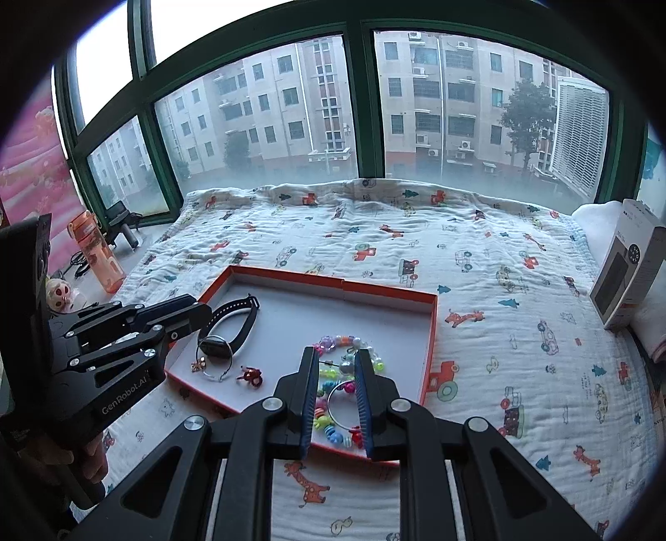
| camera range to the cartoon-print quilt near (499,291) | 30.6 cm |
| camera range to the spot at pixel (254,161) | 56.6 cm |
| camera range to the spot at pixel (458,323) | 28.1 cm |
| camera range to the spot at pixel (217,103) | 46.3 cm |
